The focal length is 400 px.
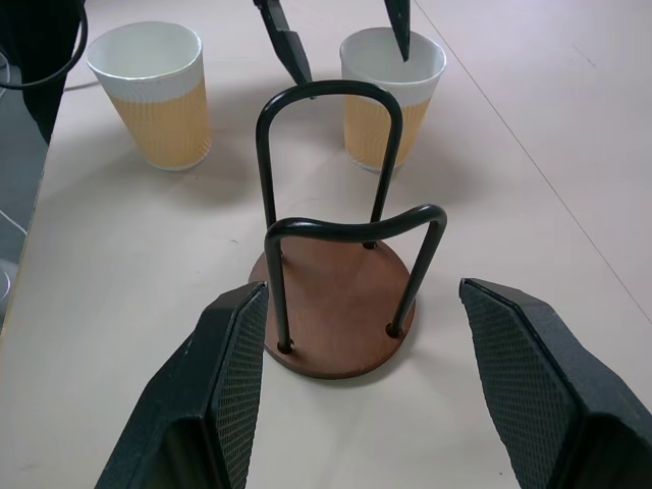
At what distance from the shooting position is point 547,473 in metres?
0.065

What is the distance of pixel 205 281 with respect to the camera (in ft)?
0.849

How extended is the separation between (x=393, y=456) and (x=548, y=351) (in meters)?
0.164

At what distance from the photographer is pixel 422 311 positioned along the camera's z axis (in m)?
0.254

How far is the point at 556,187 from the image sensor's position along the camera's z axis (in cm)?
33.3

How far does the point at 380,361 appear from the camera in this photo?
226 millimetres

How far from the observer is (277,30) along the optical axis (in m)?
0.285

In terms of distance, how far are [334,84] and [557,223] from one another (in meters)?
0.226

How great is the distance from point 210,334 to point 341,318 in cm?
17.2

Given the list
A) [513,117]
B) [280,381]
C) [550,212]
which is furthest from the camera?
[513,117]

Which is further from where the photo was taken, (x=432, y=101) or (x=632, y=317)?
(x=432, y=101)

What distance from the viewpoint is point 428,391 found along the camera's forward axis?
225 mm

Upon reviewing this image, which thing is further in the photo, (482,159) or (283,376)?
(482,159)

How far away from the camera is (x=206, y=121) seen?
308mm

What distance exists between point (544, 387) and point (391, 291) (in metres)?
0.188

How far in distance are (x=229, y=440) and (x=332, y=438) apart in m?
0.159

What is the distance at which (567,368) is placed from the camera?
64 mm

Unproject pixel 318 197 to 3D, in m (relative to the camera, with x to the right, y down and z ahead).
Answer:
(-0.001, -0.036, 0.308)

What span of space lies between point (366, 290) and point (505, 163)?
19.2cm

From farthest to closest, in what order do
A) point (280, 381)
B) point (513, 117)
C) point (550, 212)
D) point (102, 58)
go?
1. point (513, 117)
2. point (550, 212)
3. point (102, 58)
4. point (280, 381)

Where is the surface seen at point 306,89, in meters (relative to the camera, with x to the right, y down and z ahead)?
(-0.006, -0.069, 0.178)

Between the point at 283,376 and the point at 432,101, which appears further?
the point at 432,101

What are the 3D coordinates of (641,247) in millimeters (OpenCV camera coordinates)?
(242, 2, 296)
